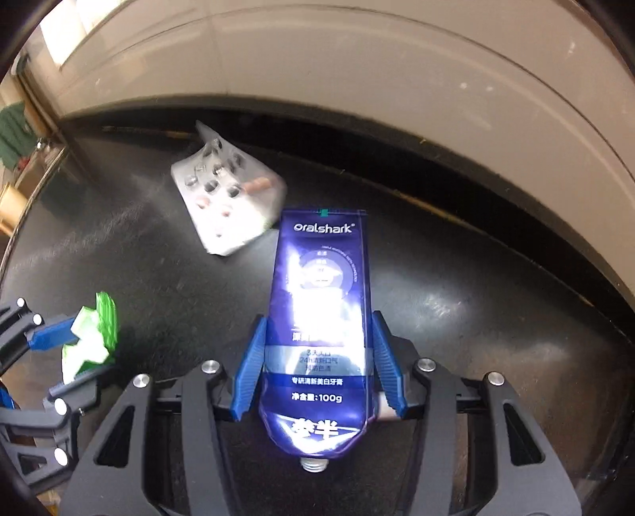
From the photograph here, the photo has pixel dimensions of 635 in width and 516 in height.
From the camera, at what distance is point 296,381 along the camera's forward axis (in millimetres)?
99

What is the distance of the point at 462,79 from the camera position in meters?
0.086

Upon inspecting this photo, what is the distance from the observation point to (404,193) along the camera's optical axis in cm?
16.5

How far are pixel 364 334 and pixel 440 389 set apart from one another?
0.162ft

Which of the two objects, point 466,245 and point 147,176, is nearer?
point 466,245

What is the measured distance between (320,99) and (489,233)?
0.517ft

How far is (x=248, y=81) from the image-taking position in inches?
5.71

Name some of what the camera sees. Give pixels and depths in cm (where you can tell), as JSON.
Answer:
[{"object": "green shell", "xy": [93, 337]}, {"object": "blue Oralshark toothpaste tube", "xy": [322, 318], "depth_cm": 11.3}]

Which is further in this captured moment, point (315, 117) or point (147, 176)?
point (147, 176)

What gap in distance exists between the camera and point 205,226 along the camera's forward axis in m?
0.154

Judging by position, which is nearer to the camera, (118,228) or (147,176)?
(118,228)

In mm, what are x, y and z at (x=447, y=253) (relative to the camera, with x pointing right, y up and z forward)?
(86, 5, 148)

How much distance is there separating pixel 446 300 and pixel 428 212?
6.5 centimetres

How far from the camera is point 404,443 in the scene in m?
0.103

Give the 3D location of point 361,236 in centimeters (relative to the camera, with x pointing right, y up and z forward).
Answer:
(2.3, 1.3, 13.3)

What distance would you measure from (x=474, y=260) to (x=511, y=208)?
47mm

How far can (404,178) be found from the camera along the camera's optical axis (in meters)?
0.154

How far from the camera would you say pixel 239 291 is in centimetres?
13.9
